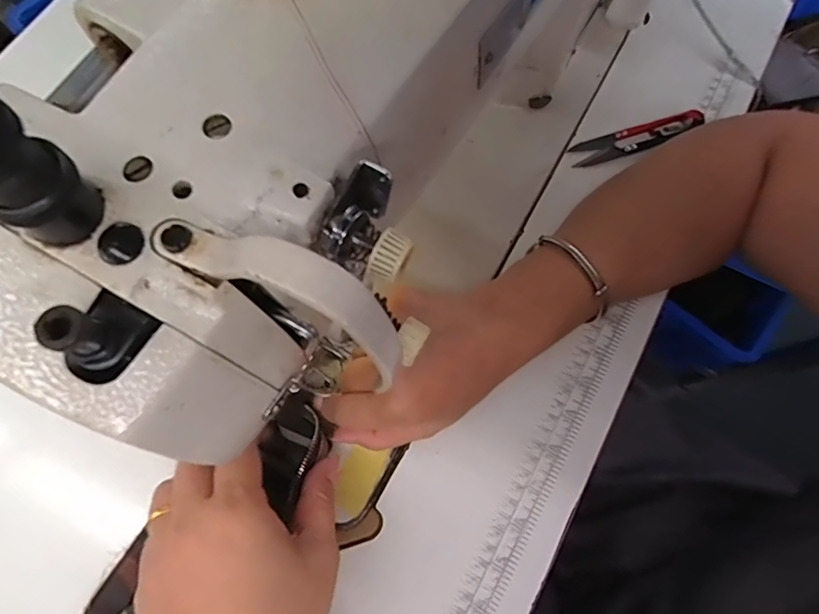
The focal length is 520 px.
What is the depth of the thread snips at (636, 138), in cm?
40.8
